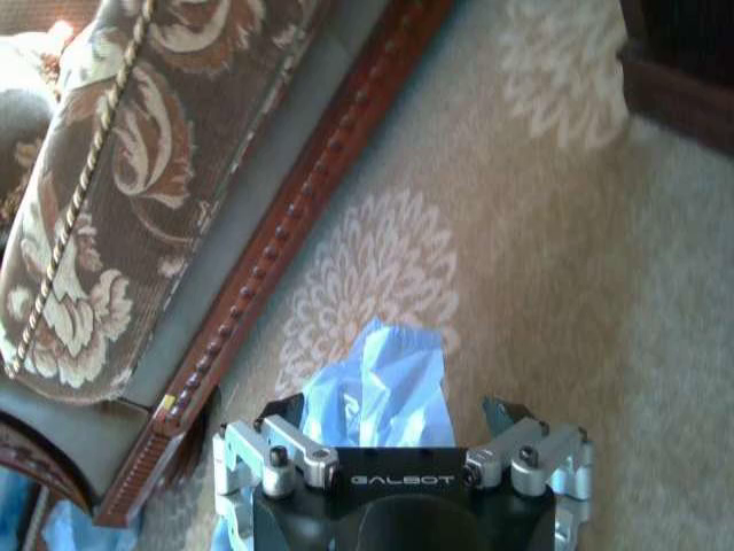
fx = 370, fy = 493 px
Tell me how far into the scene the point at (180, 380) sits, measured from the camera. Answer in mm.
767mm
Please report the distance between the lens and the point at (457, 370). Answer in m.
0.509m
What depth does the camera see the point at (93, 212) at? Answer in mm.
518mm
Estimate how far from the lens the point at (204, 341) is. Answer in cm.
75.2cm
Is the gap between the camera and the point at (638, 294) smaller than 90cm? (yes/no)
Yes
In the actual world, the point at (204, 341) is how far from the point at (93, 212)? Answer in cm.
28.9cm
